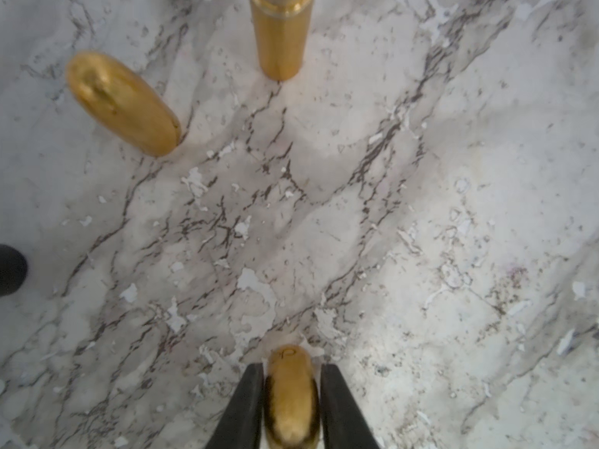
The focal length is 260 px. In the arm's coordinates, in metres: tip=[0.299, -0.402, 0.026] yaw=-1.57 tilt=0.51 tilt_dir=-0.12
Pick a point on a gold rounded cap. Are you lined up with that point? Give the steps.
Gold rounded cap: pixel (290, 396)
Going straight down, the gripper lands at: (289, 374)
Offset right in the picture ≈ -0.001 m
Offset up in the picture ≈ 0.002 m
Picture right, in the arm's axes = (cos(yaw), sin(yaw)) = (cos(-1.57), sin(-1.57)) = (0.001, -1.000)
Picture up, in the arm's axes = (-sin(yaw), cos(yaw)) = (1.000, 0.001)
Move = offset right * picture right + offset up * picture up = -0.001 * (0.001, -1.000) + 0.002 * (1.000, 0.001) = (0.002, 0.001) m
New position = tip + move = (0.299, -0.402) + (0.002, 0.001) = (0.301, -0.401) m
Length of the move = sqrt(0.002^2 + 0.001^2) = 0.002 m
Lined up (within 0.02 m)? 0.002 < 0.02, so yes
